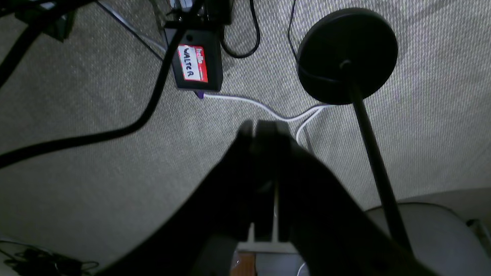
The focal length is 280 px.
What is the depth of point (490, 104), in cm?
73.6
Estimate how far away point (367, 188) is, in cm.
103.6
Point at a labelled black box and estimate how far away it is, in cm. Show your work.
Location: (196, 65)
Edge pixels: (194, 25), (194, 90)
Size in pixels = 90 - 25 = 65 px
Physical size: about 13.3 cm
Depth = focal length * physical size / size in pixels = 280 * 13.3 / 65 = 57.3 cm
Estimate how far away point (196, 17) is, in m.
0.521
